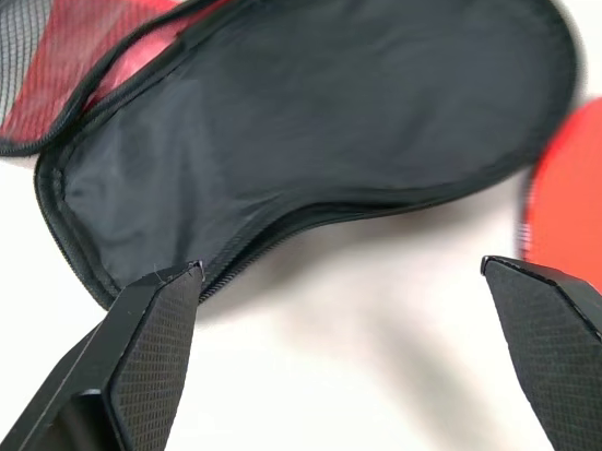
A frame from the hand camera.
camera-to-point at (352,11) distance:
23.4 centimetres
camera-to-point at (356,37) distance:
22.7 centimetres
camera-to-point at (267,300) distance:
18.4 centimetres
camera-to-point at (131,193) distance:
20.2 centimetres
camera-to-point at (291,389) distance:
17.2 centimetres
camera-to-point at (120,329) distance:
6.7 centimetres
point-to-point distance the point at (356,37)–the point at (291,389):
17.6 centimetres
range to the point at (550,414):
7.7 centimetres
